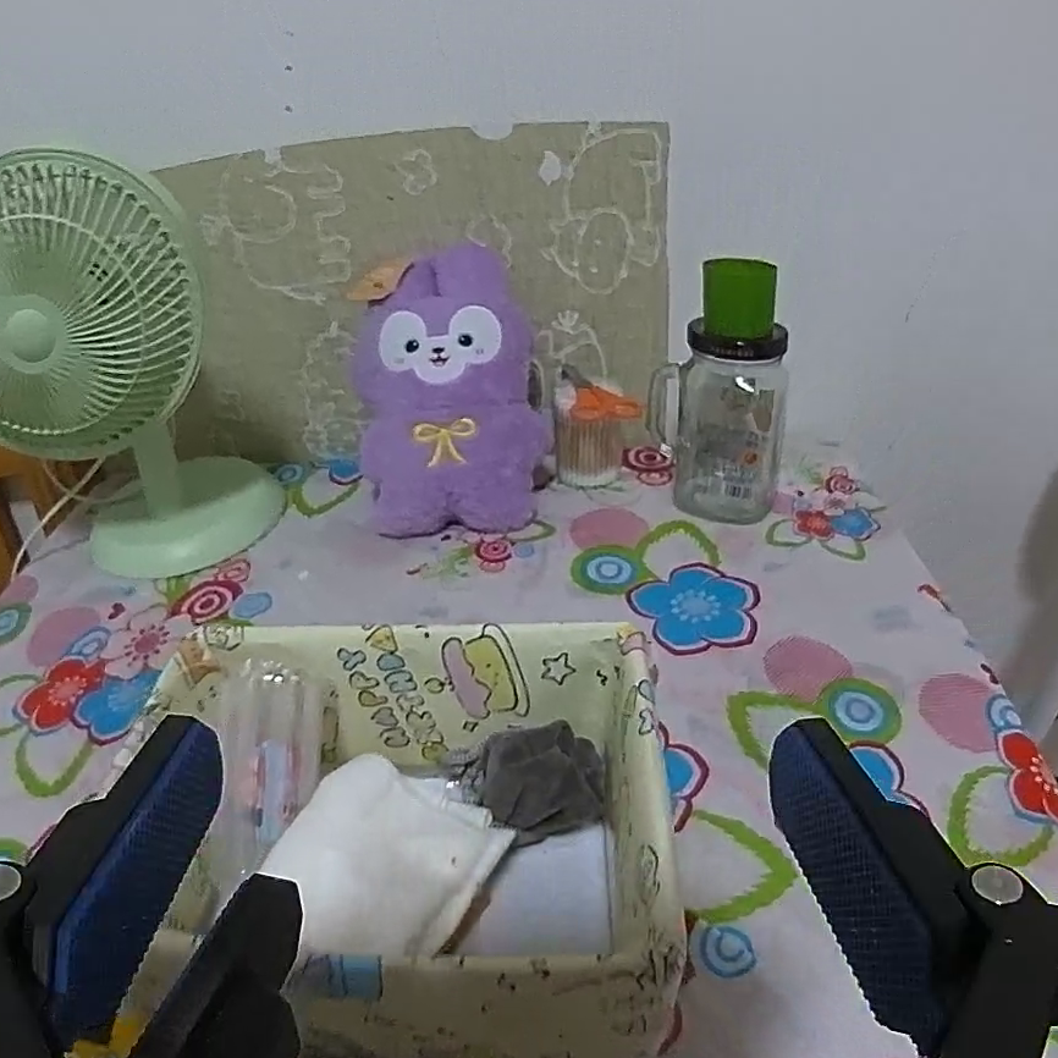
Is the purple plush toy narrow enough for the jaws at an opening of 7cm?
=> no
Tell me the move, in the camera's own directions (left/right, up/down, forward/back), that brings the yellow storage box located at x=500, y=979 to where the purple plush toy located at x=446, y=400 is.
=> 3.5cm left, 20.5cm up and 35.1cm forward
